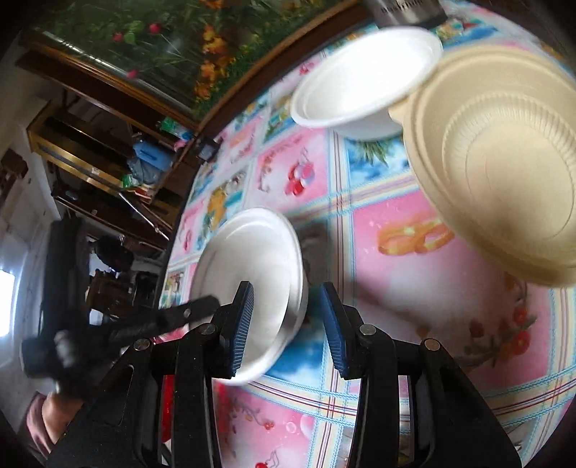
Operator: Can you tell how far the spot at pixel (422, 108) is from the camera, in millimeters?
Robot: Maybe 92 millimeters.
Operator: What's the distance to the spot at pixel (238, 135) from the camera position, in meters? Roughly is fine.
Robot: Looks like 0.44 meters.
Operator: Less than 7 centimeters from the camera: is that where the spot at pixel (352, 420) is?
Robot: Nope
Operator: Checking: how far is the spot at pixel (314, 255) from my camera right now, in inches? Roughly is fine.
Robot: Somewhere near 7 inches.
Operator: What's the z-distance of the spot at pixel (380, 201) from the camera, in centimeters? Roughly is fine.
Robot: It's about 14 centimeters away.
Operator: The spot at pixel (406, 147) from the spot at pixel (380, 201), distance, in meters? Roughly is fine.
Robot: Roughly 0.06 meters.
